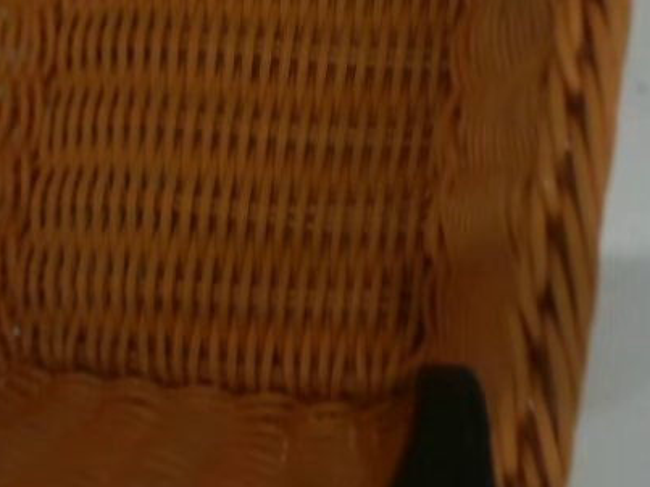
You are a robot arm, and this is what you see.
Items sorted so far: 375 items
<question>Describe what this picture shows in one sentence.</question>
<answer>A close view looks down into an empty brown woven basket on a pale surface, with a dark gripper finger at the bottom edge.</answer>
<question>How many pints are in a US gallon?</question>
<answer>8 pints</answer>
<question>What's the depth to the brown basket located at (233, 144)?</question>
<answer>about 11.0 inches</answer>
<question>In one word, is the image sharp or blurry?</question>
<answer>Blurry</answer>
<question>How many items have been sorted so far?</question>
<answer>So far, 375 items have been sorted.</answer>
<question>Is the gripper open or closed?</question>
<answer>It's hard to tell, because only one dark finger is in view.</answer>
<question>checking depth order, the spot at pixel (352, 20) or the spot at pixel (586, 210) nearer the camera?</question>
<answer>the spot at pixel (586, 210)</answer>
<question>How far does the camera sit from the spot at pixel (116, 449)?</question>
<answer>about 9.8 inches</answer>
